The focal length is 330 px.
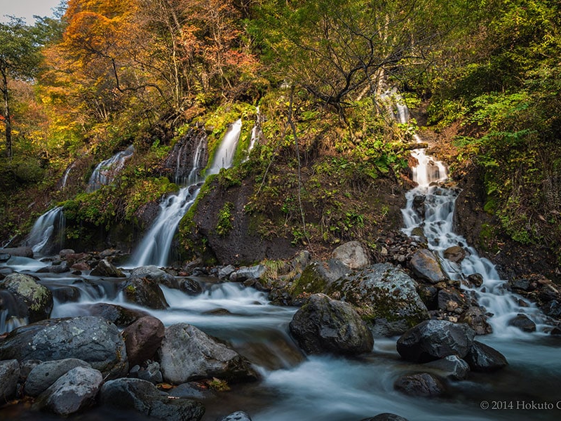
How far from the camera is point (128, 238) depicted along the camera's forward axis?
10.7 m

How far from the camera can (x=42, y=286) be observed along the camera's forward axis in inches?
200

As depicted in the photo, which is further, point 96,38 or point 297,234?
point 96,38

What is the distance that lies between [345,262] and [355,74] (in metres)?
6.87

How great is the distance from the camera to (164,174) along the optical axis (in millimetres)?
12719

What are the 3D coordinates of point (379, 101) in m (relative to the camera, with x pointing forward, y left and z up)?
(12.15, -3.64, 4.01)

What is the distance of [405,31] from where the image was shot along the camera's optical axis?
978 centimetres

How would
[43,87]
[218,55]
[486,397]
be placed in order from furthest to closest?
[43,87]
[218,55]
[486,397]

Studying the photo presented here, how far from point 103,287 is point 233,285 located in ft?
8.50

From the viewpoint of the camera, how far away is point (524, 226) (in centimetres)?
719

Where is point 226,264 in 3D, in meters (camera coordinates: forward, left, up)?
(8.54, 1.40, -1.40)

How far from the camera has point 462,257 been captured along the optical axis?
24.6 ft

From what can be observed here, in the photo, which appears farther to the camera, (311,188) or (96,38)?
(96,38)

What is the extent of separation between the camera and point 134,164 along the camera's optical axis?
13.0m

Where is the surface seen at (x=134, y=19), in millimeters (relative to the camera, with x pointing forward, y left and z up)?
(14641, 6541, 8552)

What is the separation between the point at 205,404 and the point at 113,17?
966 inches

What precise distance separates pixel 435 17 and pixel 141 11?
1282 cm

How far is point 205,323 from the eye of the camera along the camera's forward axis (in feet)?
17.7

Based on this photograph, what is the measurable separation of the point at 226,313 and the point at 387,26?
28.8 ft

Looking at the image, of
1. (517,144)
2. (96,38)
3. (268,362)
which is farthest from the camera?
(96,38)

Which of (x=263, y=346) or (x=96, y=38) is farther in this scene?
(x=96, y=38)

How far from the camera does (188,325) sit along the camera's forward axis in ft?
13.3

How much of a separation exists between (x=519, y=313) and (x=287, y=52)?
9.15 meters
